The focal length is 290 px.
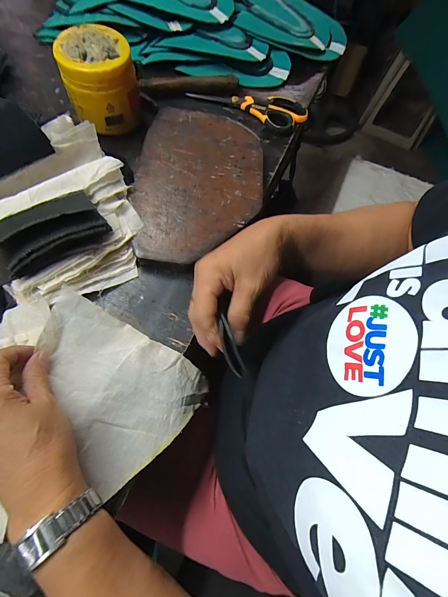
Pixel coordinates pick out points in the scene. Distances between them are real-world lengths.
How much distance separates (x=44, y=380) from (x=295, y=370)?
226 millimetres

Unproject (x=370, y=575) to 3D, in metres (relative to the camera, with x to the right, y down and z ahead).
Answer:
(0.069, 0.130, 0.137)

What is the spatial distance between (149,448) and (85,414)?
68 millimetres

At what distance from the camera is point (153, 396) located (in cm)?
29.3

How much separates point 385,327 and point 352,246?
0.14m

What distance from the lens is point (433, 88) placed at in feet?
4.17

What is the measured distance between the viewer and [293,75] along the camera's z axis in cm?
52.8

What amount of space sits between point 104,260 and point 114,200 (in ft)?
0.27

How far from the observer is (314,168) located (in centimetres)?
154.9

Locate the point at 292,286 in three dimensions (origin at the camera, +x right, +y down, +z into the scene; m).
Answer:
(0.118, -0.021, 0.501)

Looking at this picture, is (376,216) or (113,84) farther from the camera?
(113,84)

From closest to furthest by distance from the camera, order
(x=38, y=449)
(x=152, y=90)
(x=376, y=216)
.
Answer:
(x=38, y=449)
(x=376, y=216)
(x=152, y=90)

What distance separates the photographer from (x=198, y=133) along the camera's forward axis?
1.435 feet

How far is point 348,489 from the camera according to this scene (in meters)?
0.16

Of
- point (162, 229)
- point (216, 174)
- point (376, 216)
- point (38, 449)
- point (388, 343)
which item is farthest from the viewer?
point (216, 174)

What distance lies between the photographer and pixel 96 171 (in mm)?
354

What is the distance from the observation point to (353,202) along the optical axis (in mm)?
714

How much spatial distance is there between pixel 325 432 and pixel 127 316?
233mm

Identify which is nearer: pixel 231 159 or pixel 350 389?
pixel 350 389

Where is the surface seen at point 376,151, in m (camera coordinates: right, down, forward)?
(0.792, -0.763, 1.515)

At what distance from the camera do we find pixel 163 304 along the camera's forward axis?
34.1 cm

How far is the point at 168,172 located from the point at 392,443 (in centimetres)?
38.7

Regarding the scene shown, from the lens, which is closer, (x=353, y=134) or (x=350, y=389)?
(x=350, y=389)
